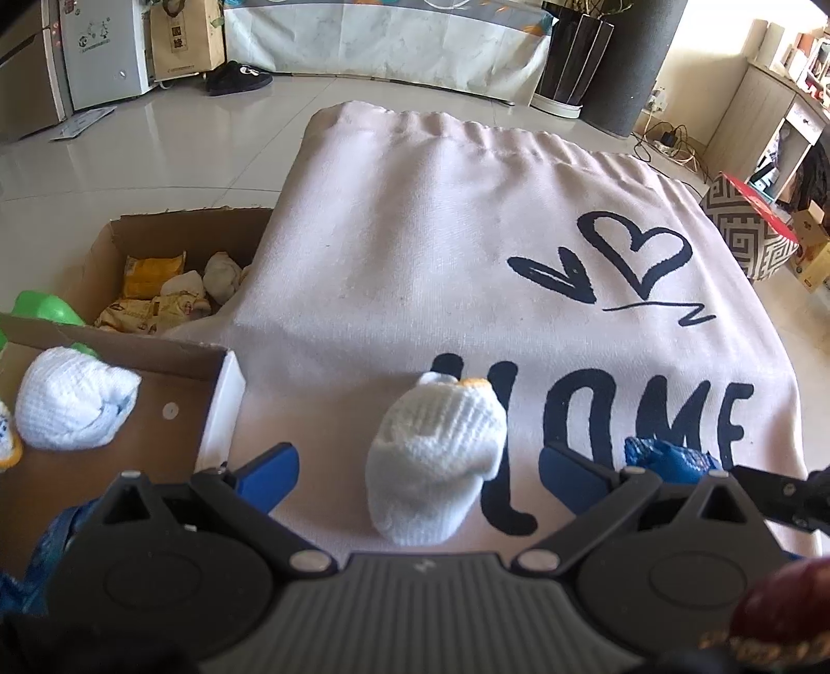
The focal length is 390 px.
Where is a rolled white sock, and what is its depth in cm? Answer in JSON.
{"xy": [434, 457], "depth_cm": 13.7}
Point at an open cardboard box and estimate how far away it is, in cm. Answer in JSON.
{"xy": [171, 431], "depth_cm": 16.5}
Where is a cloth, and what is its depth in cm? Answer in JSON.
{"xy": [415, 234], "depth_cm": 22.4}
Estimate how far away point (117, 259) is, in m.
0.477
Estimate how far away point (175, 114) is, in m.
0.915
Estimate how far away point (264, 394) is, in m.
0.190
